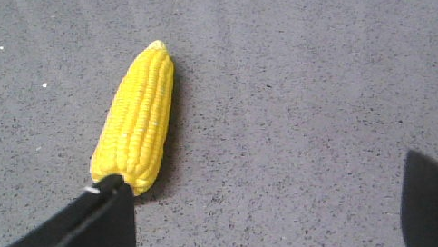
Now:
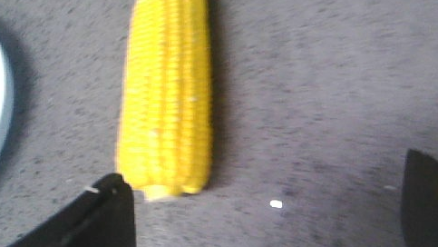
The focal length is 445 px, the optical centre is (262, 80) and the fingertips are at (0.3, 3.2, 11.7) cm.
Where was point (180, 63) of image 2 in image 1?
[150, 103]
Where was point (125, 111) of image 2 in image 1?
[105, 129]
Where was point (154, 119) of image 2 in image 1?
[126, 128]
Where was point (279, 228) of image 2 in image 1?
[204, 222]
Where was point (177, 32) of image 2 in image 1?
[151, 87]
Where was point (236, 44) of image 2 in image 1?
[190, 113]
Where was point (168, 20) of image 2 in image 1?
[146, 80]
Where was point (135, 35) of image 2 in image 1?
[121, 89]
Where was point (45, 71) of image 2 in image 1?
[41, 130]
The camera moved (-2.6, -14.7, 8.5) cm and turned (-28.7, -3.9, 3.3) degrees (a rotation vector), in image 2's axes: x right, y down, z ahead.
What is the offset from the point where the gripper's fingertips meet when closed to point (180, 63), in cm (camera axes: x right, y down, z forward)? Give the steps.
In image 1: (150, 103)
Lens distortion: small
Corrected for the turn = (150, 103) rotated by (28.7, 3.9, -3.3) degrees = (167, -126)
Shift in y = -126 - 63 = -189 px
Pixels from centre = -126 - 80 = -206 px
Depth = (focal length * move down - pixels from centre * move ahead) / shift = (445 * (-14.7) - (-206) * 8.5) / (-189) = (-6541.5 - (-1751)) / (-189) = -4790.5 / (-189) = 25.3 cm
Right of the camera = (x - centre x) * depth / focal length = (180 - 262) * 25.3 / 445 = -4.7 cm
Down from the camera = (y - centre y) * depth / focal length = (63 - 80) * 25.3 / 445 = -1.0 cm
From the fingertips = (right, down, depth) - fingertips = (-4.7, -1.0, 25.3) - (0.3, 3.2, 11.7) = (-5.0, -4.2, 13.6) cm
Between the fingers? no
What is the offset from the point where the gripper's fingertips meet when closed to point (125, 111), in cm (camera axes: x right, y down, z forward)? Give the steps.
In image 1: (105, 129)
Lens distortion: small
Corrected for the turn = (105, 129) rotated by (28.7, 3.9, -3.3) degrees = (126, -93)
Shift in y = -93 - 111 = -204 px
Pixels from centre = -93 - 80 = -173 px
Depth = (focal length * move down - pixels from centre * move ahead) / shift = (445 * (-14.7) - (-173) * 8.5) / (-204) = (-6541.5 - (-1470.5)) / (-204) = -5071 / (-204) = 24.9 cm
Right of the camera = (x - centre x) * depth / focal length = (125 - 262) * 24.9 / 445 = -7.7 cm
Down from the camera = (y - centre y) * depth / focal length = (111 - 80) * 24.9 / 445 = 1.7 cm
From the fingertips = (right, down, depth) - fingertips = (-7.7, 1.7, 24.9) - (0.3, 3.2, 11.7) = (-8.0, -1.5, 13.2) cm
Between the fingers? no
